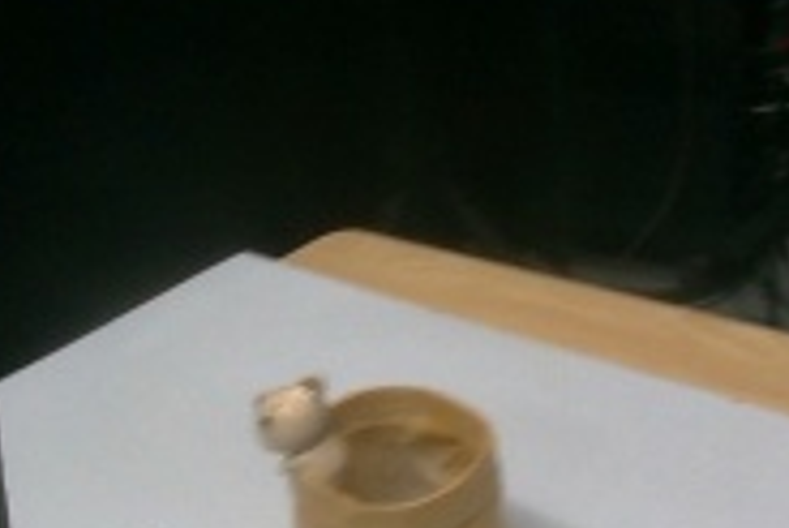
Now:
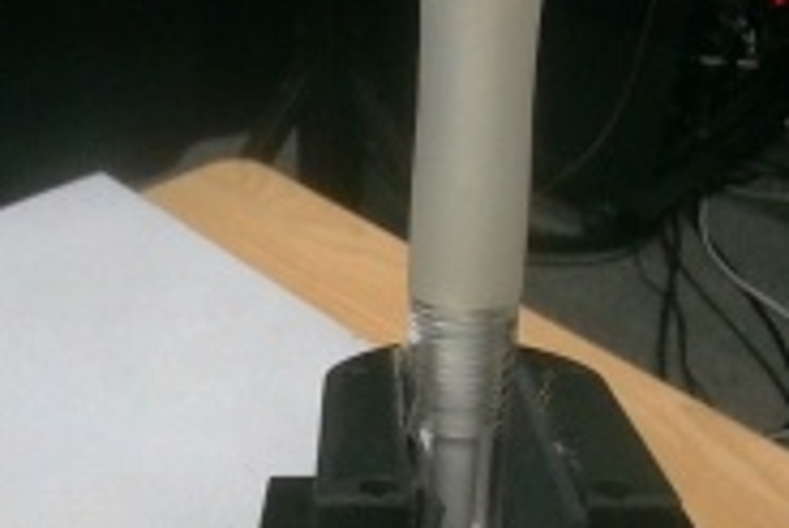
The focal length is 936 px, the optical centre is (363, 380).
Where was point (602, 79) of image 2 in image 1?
[661, 143]
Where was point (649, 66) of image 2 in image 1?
[701, 123]
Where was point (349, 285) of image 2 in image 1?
[429, 289]
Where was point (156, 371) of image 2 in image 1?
[297, 352]
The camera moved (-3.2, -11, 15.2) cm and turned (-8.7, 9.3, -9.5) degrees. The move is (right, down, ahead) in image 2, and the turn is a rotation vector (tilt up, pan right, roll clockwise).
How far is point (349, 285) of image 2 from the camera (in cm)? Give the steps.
Same point in image 1: (429, 289)
Lens distortion: small
Corrected for the turn = (429, 289) rotated by (8.7, -9.3, 9.5) degrees = (303, 142)
Parallax in y = 142 − 285 = -143 px
Pixels from centre = 142 − 380 = -238 px
Depth = (focal length × move down − pixels from centre × move ahead) / parallax = (936 × (-11) − (-238) × 15.2) / (-143) = (-10296 − (-3617.6)) / (-143) = -6678.4 / (-143) = 46.7 cm
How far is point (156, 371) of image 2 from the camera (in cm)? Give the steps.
Same point in image 1: (297, 352)
Lens distortion: small
Corrected for the turn = (297, 352) rotated by (8.7, -9.3, 9.5) degrees = (157, 182)
Parallax in y = 182 − 371 = -189 px
Pixels from centre = 182 − 380 = -198 px
Depth = (focal length × move down − pixels from centre × move ahead) / parallax = (936 × (-11) − (-198) × 15.2) / (-189) = (-10296 − (-3009.6)) / (-189) = -7286.4 / (-189) = 38.6 cm
